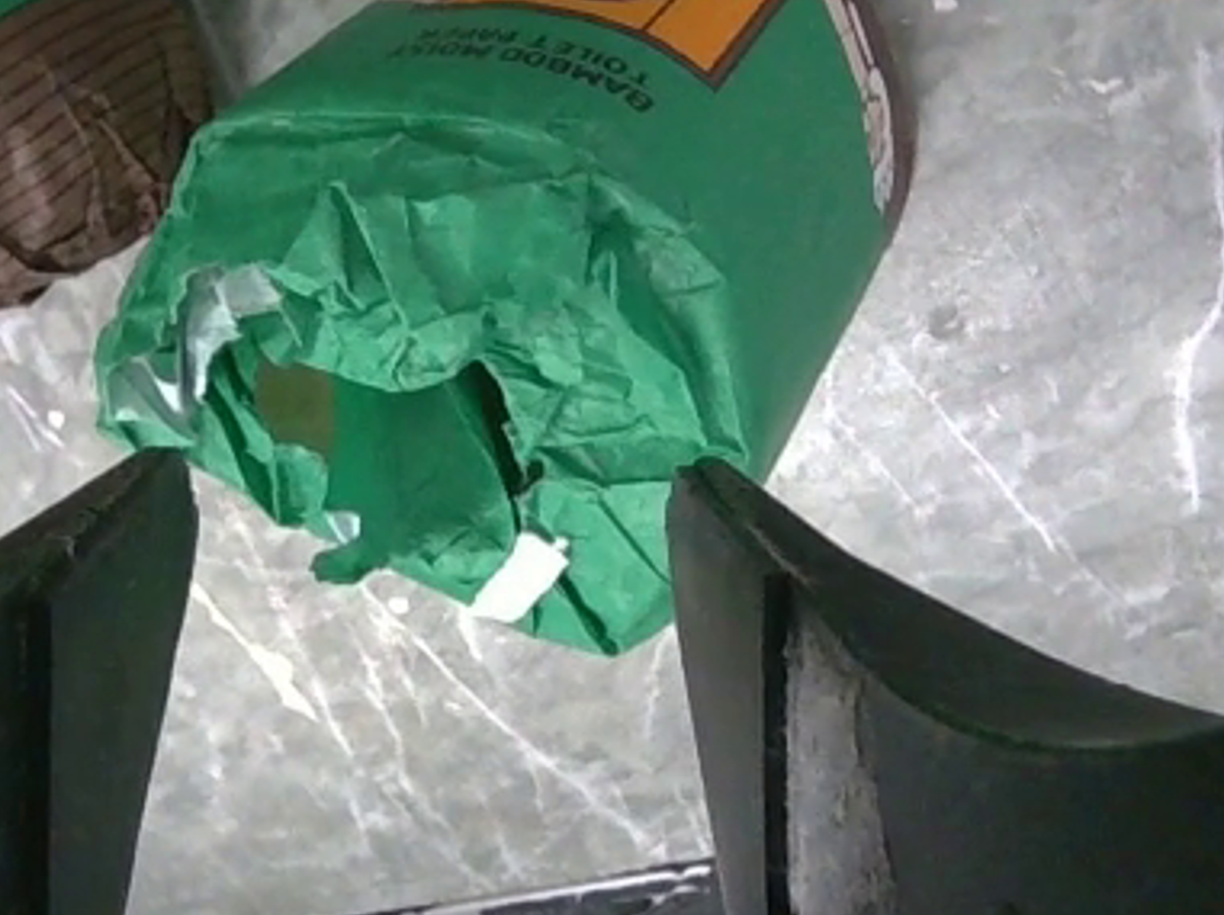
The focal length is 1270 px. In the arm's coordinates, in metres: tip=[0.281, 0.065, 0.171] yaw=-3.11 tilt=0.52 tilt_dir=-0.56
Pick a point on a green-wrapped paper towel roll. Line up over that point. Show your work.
Green-wrapped paper towel roll: at (531, 248)
Spot straight below the gripper: (577, 308)
Gap right in the image: about -0.006 m
Gap up in the image: about 0.009 m
Image right, in the arm's axes = (cos(yaw), sin(yaw)) = (cos(-3.11), sin(-3.11)) = (-1.000, -0.032)
Image up, in the arm's axes = (-sin(yaw), cos(yaw)) = (0.032, -1.000)
Move = gap right * image right + gap up * image up = -0.006 * (-1.000, -0.032) + 0.009 * (0.032, -1.000) = (0.006, -0.009) m
New position = tip + move = (0.281, 0.065) + (0.006, -0.009) = (0.287, 0.056) m
Distance to move = sqrt(0.006^2 + (-0.009)^2) = 0.011 m
Lined up before the move (within 0.02 m)? 0.011 < 0.02, so yes
